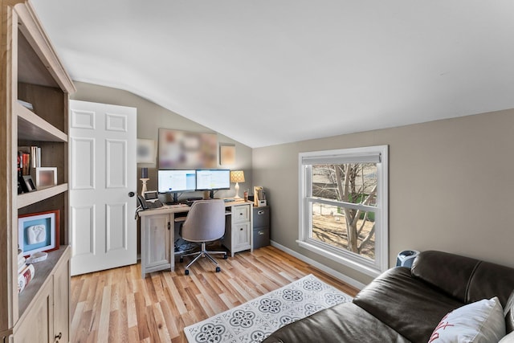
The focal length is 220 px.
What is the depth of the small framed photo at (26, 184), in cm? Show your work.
Endpoints: (18, 184), (34, 184)
Actual size: about 7.6 cm
Apparent size = 34 - 18 = 16 px
Distance from the camera = focal length * actual size / apparent size = 220 * 7.6 / 16 = 104.5 cm
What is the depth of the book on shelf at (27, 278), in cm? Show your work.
Endpoints: (34, 268), (18, 288)
Actual size: about 11.2 cm
Apparent size = sqrt((34 - 18)^2 + (288 - 268)^2) = 26 px
Distance from the camera = focal length * actual size / apparent size = 220 * 11.2 / 26 = 94.8 cm
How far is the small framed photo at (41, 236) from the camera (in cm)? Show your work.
Endpoints: (29, 213), (29, 256)
Actual size: about 24.7 cm
Apparent size = 256 - 213 = 43 px
Distance from the camera = focal length * actual size / apparent size = 220 * 24.7 / 43 = 126.4 cm
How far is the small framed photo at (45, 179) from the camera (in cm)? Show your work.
Endpoints: (33, 178), (57, 178)
Actual size: about 13.8 cm
Apparent size = 57 - 33 = 24 px
Distance from the camera = focal length * actual size / apparent size = 220 * 13.8 / 24 = 126.5 cm
